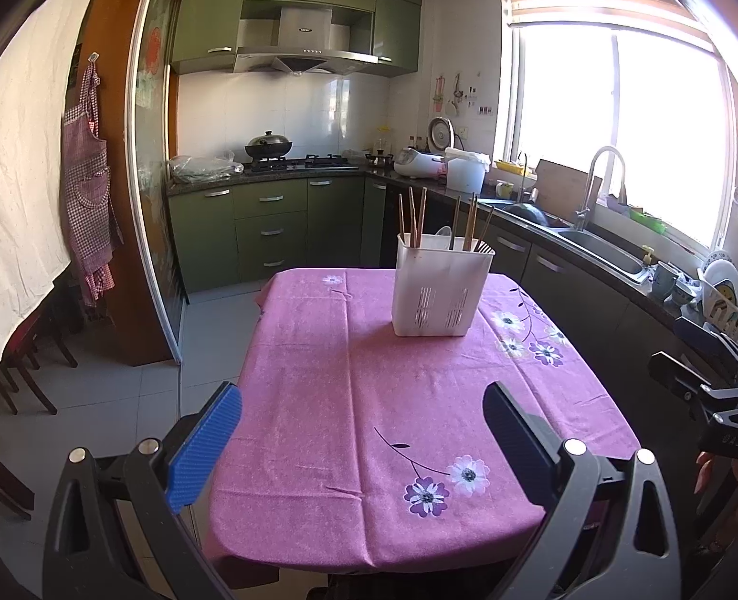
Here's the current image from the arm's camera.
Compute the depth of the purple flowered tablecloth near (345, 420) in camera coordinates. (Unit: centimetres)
33.3 centimetres

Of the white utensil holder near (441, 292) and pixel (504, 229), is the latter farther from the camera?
yes

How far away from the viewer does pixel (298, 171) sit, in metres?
1.640 metres

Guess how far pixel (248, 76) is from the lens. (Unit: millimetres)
1558 millimetres

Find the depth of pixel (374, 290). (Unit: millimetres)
604 millimetres

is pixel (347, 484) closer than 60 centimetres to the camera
yes

